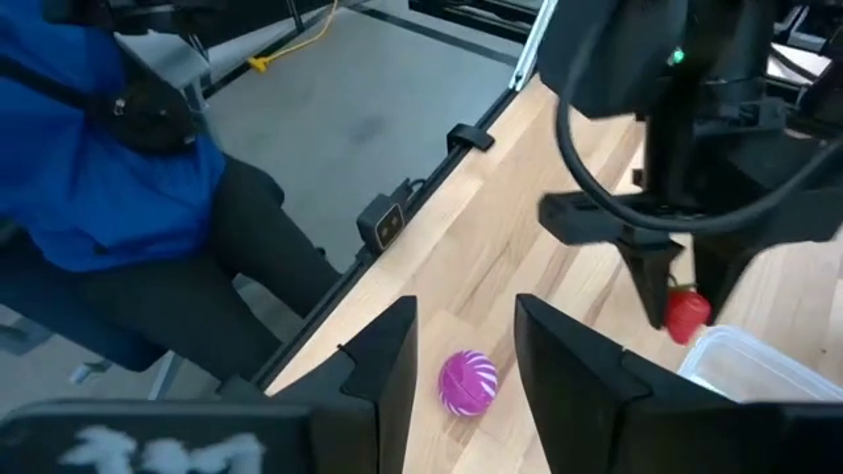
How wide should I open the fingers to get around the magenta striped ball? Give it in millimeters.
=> 50 mm
